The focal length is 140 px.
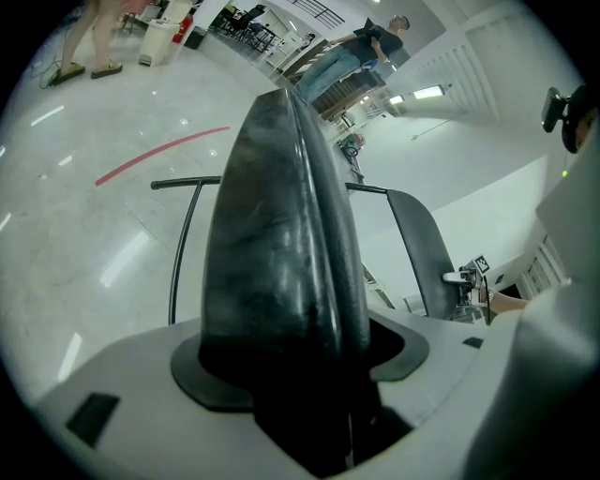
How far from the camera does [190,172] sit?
50.8cm

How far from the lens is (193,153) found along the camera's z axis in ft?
1.754

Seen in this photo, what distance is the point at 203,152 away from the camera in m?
0.580

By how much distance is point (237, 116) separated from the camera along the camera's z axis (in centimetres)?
86.1

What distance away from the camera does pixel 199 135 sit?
1.888ft

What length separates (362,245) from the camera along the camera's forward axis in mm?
1443

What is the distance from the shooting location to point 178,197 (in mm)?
449

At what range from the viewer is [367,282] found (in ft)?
5.494
